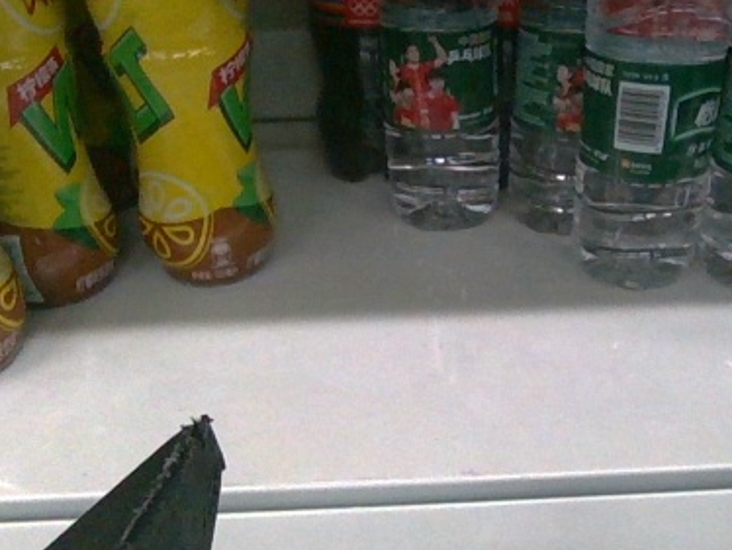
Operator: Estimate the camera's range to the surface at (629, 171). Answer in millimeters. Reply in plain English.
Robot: The range from the camera to the surface at (629, 171) is 355 mm.
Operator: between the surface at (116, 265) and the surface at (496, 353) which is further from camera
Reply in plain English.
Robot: Measured from the camera, the farther of the surface at (116, 265) and the surface at (496, 353) is the surface at (116, 265).
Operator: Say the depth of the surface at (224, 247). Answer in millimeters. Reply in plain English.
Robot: From the lens, the surface at (224, 247) is about 403 mm away.
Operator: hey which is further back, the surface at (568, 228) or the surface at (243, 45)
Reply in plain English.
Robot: Between the surface at (243, 45) and the surface at (568, 228), the one that lies farther from the camera is the surface at (568, 228).
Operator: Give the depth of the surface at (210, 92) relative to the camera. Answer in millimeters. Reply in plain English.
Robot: From the viewpoint of this photo, the surface at (210, 92) is 367 mm away.
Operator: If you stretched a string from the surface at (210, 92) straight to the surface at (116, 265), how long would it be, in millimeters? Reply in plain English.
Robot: The segment joining the surface at (210, 92) and the surface at (116, 265) has a length of 123 mm.
